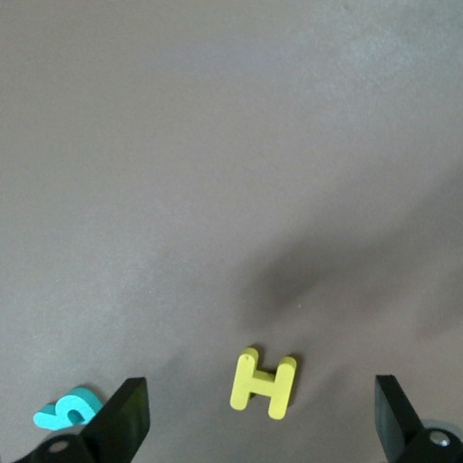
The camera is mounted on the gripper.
Query: What lateral offset separates the teal letter from the gripper's fingertips (millimetres)?
Result: Left by 108 millimeters.
Query: Looking at the wrist camera feed, what's the up/down separation between the teal letter and the gripper's pointing line (millimetres)?
Result: Down by 36 millimeters.
